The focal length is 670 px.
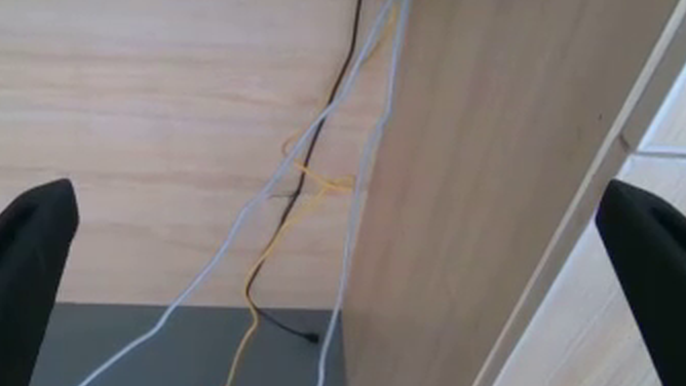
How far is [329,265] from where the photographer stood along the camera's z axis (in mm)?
1170

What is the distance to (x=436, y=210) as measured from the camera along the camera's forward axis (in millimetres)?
698

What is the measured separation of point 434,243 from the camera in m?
0.700

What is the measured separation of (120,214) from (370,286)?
0.406 meters

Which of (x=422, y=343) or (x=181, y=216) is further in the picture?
(x=181, y=216)

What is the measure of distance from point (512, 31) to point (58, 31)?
1.899 ft

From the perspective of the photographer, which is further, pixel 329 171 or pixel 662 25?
pixel 329 171

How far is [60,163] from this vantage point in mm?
1003

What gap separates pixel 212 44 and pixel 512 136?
0.479 meters

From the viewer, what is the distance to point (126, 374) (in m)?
1.124

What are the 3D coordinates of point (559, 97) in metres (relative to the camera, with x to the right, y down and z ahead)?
(0.135, -0.058, 0.451)

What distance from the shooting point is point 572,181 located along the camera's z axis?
0.418 meters

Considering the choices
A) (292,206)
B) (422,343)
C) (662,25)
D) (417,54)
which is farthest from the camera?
(292,206)

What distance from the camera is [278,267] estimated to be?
3.838 feet

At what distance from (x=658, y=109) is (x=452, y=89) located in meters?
0.348

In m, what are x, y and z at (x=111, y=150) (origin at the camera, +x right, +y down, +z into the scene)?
(-0.329, -0.058, 0.988)

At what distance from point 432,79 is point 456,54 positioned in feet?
0.256

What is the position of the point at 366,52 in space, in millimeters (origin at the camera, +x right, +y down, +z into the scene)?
(29, -172, 886)

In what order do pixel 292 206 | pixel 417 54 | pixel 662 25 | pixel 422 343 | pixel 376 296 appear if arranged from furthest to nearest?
pixel 292 206 > pixel 376 296 > pixel 417 54 > pixel 422 343 > pixel 662 25

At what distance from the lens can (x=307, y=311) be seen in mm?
1242

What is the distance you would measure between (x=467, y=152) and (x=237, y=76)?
1.313 ft

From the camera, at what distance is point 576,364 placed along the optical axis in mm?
499
